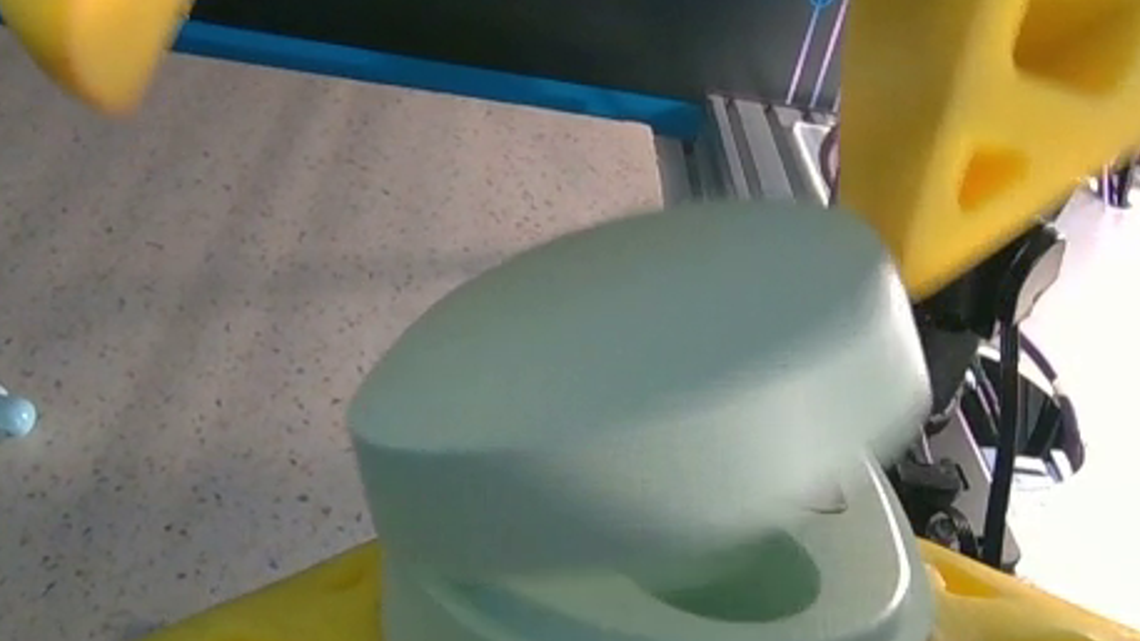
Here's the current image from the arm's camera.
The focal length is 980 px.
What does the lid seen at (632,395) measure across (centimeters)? Around 4.0 centimeters across.
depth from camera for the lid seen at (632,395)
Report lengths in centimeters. Approximately 6.1 centimeters.
